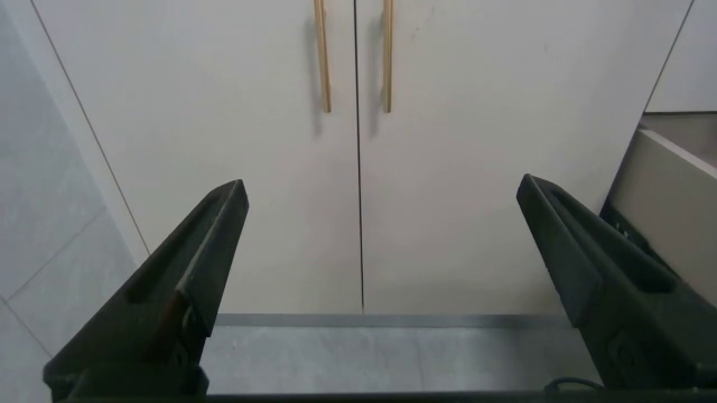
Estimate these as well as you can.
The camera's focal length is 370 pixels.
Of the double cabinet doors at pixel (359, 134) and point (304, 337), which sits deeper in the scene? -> point (304, 337)
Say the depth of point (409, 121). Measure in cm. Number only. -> 53.7
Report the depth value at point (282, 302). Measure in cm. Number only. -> 79.3
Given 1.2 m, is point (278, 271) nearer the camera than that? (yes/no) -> yes
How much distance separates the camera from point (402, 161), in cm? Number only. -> 57.9
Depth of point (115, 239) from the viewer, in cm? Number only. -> 66.6
